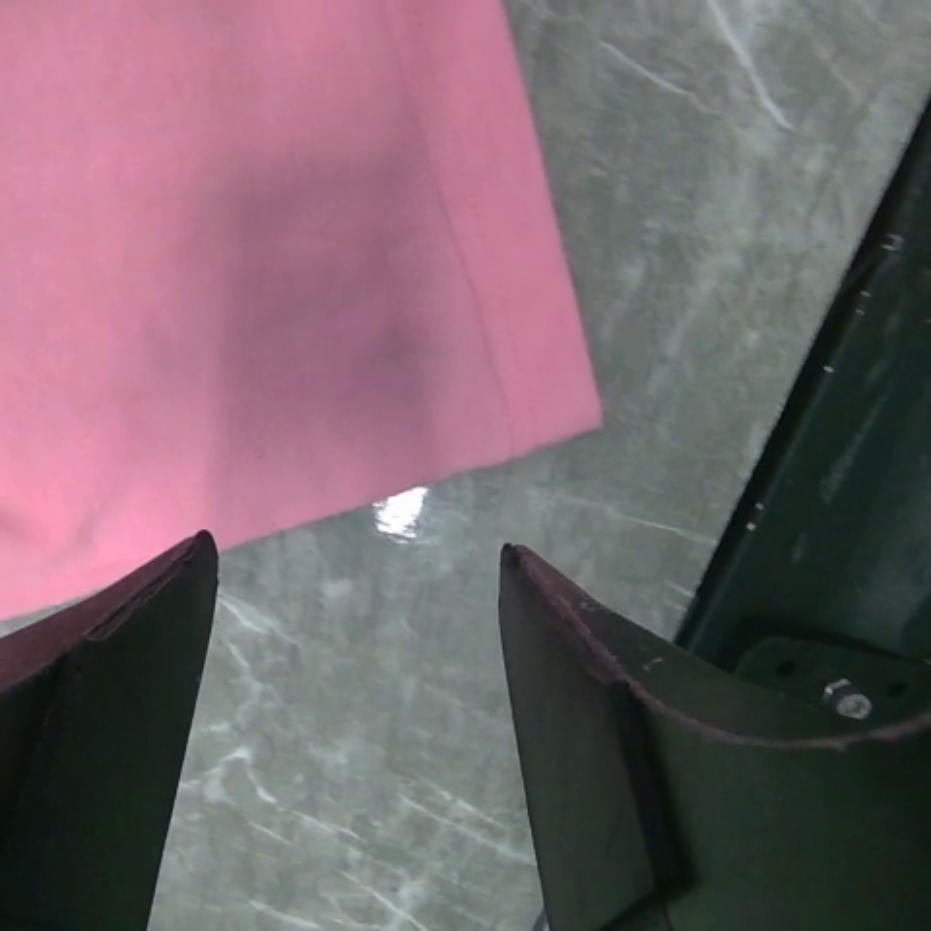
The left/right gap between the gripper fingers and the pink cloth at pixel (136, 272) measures 5.2 cm to the left.
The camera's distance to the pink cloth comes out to 17.3 cm.
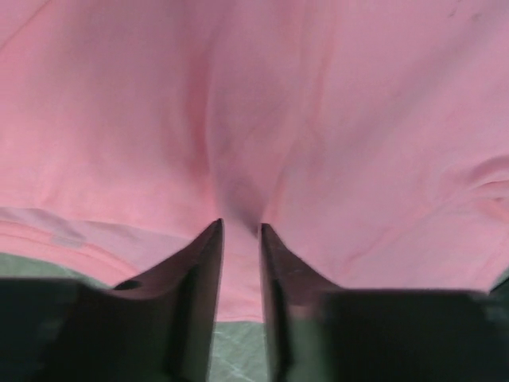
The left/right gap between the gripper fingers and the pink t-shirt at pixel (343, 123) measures 5.6 cm to the right.
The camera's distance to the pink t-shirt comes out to 17.5 cm.
